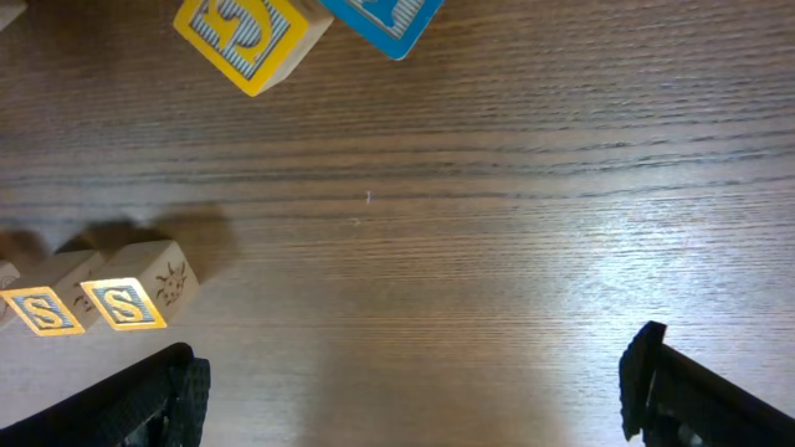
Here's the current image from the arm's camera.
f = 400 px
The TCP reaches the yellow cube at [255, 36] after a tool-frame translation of 4.1 centimeters left, 7.2 centimeters up and 5.8 centimeters forward.
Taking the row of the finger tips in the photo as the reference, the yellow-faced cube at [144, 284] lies above it.
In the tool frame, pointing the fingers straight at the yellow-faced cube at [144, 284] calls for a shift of 11.1 centimeters left and 2.8 centimeters down.
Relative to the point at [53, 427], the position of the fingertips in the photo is higher.
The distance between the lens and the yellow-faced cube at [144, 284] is 17.8 centimeters.
